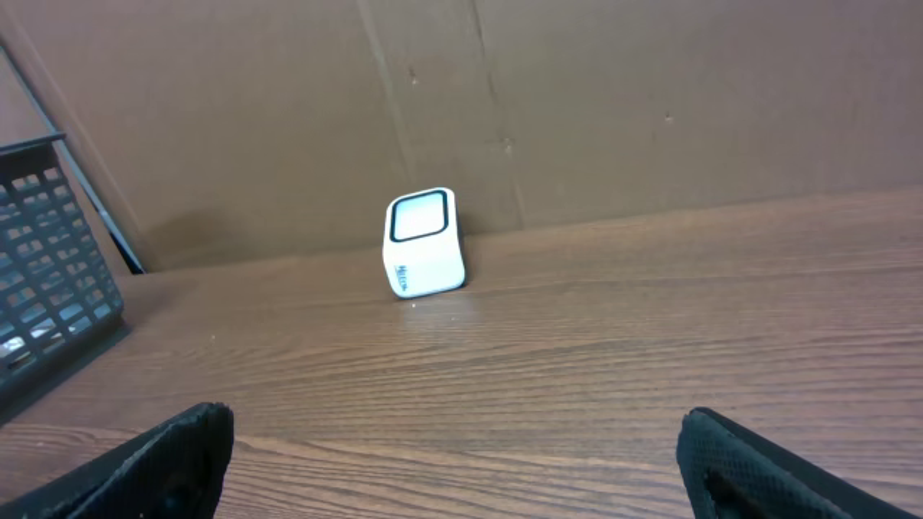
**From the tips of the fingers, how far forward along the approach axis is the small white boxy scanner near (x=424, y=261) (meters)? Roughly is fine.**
0.41 meters

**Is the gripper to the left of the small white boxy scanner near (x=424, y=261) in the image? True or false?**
False

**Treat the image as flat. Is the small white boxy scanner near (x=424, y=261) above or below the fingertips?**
Above

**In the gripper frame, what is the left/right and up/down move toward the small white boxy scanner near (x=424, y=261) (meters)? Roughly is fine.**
0.04 meters to the left, 0.15 meters down

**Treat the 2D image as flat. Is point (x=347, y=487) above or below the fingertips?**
Below

